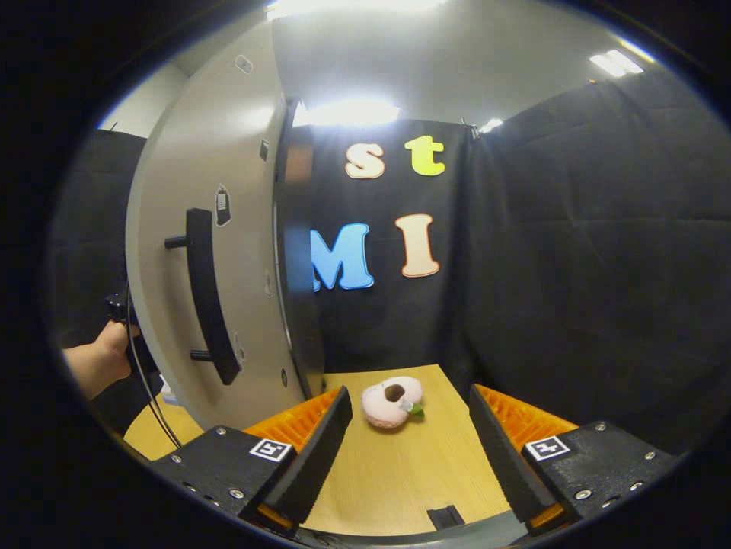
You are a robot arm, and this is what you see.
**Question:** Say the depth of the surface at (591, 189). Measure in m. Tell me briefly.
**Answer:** Roughly 0.410 m.

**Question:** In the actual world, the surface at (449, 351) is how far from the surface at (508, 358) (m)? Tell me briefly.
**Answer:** Around 0.299 m.

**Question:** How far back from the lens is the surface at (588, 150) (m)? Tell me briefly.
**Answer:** Somewhere near 0.381 m.

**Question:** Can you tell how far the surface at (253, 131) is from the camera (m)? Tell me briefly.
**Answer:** Estimated at 0.259 m.

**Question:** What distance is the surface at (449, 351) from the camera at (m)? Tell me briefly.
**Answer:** Looks like 0.975 m.

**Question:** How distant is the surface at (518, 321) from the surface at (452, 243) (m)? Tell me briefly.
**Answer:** Just about 0.475 m.

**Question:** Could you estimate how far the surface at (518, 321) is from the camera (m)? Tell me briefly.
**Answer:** Looks like 0.692 m.

